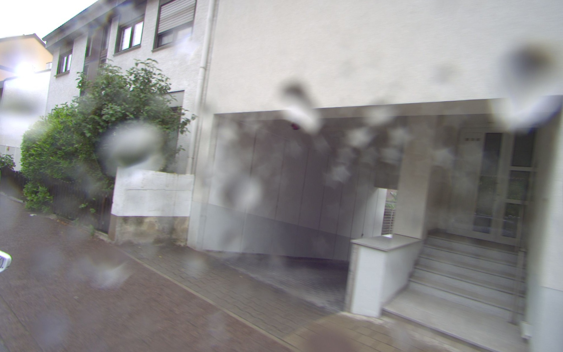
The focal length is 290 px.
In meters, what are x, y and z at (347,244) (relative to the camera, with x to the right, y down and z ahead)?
(2.71, 2.46, 12.16)

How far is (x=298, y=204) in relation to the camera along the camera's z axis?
8971 millimetres

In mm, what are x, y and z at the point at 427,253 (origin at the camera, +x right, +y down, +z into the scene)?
(2700, 1246, 5378)

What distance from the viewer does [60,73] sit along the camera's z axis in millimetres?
13148

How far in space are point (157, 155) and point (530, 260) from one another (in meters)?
6.79

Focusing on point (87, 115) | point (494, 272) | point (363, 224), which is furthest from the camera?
point (363, 224)

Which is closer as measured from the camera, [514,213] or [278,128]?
[514,213]

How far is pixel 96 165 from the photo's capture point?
18.9ft

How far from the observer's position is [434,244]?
5.55 meters

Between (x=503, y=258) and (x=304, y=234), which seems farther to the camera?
(x=304, y=234)

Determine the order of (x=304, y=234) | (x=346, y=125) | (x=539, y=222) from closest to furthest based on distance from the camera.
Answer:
(x=539, y=222) → (x=346, y=125) → (x=304, y=234)

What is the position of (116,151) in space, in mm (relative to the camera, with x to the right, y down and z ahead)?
(-3120, -583, 5444)

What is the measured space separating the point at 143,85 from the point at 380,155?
10.2m

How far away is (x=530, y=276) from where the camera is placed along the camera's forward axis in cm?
415

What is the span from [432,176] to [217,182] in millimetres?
4353

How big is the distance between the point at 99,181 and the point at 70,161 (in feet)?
6.16

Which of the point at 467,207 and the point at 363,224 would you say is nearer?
the point at 467,207

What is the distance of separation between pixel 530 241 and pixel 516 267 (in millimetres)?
470

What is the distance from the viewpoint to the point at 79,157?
591 cm

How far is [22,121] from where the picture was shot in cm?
1881

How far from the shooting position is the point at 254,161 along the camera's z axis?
7226 millimetres

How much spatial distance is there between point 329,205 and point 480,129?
17.3ft

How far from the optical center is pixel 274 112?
16.9 feet
